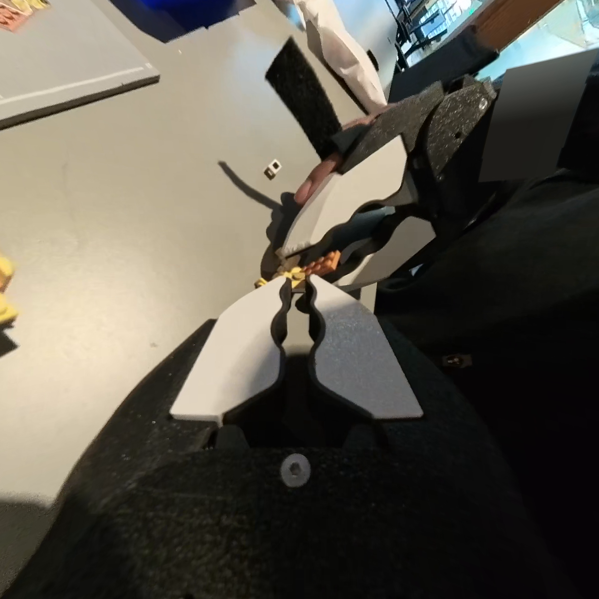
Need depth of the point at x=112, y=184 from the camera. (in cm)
~12.7 cm.
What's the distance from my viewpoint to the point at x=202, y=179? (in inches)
~6.5 in.
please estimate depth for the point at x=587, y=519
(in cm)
~14.6 cm.
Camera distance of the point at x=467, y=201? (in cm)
~16.4 cm.
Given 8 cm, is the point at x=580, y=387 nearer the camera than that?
No.
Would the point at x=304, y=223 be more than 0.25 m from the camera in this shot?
No.
